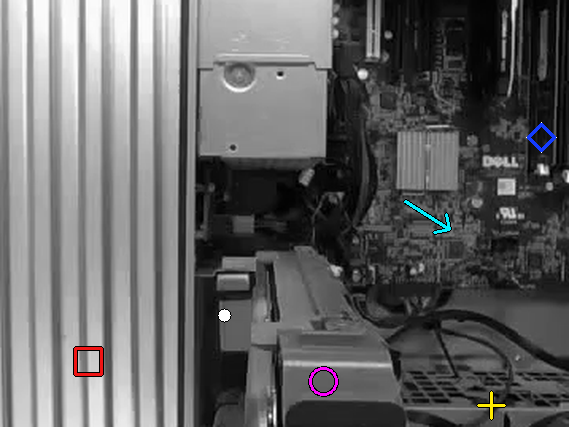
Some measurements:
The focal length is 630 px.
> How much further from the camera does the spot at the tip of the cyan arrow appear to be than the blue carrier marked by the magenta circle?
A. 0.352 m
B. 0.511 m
A
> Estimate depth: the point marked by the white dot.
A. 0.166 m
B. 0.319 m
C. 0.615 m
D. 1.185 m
B
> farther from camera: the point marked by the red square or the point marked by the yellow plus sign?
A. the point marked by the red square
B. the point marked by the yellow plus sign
A
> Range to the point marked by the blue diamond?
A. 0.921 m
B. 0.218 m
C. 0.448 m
C
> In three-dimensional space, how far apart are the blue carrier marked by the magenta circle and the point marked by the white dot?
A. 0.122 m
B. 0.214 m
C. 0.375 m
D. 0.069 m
B
